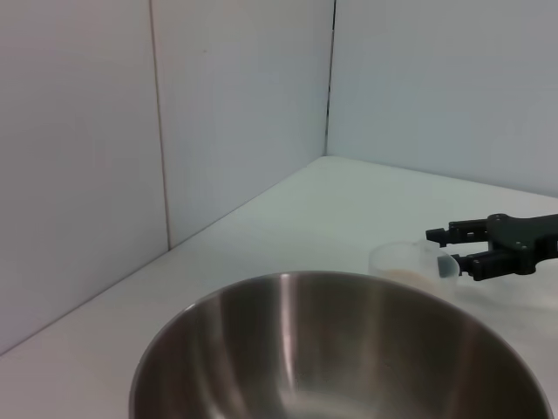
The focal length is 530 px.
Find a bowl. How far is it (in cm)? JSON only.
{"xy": [330, 349], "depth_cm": 39.9}
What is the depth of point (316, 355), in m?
0.400
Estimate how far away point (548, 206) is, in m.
0.720
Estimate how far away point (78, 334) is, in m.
0.463
